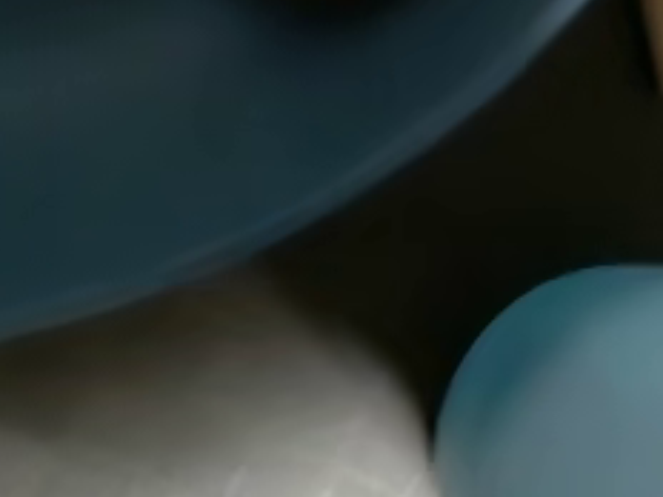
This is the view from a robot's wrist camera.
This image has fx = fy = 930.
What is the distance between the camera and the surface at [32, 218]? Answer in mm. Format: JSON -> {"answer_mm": 103}
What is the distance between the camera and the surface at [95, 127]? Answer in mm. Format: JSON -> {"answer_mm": 118}
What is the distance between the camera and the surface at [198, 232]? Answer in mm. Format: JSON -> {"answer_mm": 92}
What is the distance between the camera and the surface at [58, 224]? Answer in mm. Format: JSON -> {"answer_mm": 101}
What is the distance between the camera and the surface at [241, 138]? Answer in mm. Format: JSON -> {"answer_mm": 106}
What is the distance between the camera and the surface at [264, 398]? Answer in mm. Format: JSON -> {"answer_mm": 143}
